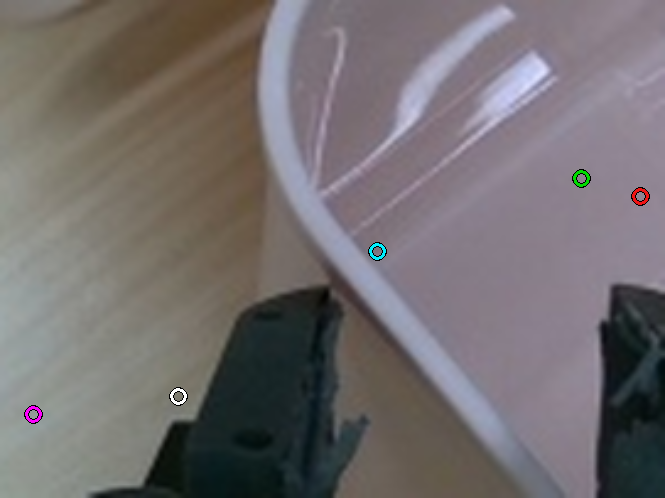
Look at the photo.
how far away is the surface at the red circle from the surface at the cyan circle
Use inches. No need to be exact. ~3 inches
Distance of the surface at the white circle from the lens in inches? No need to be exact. It's about 8 inches away.
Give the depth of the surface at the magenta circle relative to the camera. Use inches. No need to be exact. Roughly 8 inches from the viewpoint.
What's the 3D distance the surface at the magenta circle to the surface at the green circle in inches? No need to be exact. 5 inches or so.
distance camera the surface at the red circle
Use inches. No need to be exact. The depth is 9 inches.
